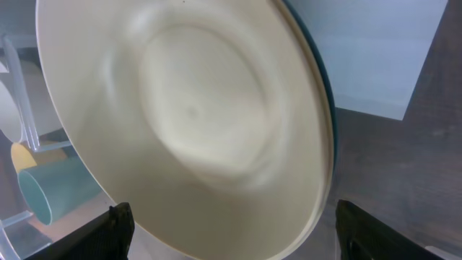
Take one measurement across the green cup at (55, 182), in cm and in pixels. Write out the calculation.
Physical size: about 6.4 cm
Edges: (44, 164), (72, 209)
Apparent size = sqrt((72 - 44)^2 + (209 - 164)^2) = 53 px
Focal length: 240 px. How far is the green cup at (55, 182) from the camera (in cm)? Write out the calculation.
Depth = focal length * physical size / apparent size = 240 * 6.4 / 53 = 29.0 cm
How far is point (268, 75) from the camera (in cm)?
14.2
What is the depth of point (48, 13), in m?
0.145
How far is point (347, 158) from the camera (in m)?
0.160
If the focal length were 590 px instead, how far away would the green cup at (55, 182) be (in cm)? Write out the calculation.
Depth = focal length * physical size / apparent size = 590 * 6.4 / 53 = 71.2 cm
